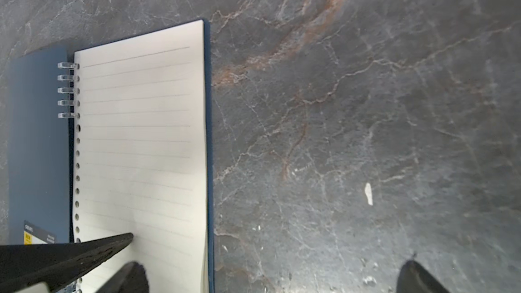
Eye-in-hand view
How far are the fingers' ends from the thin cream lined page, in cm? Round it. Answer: 16
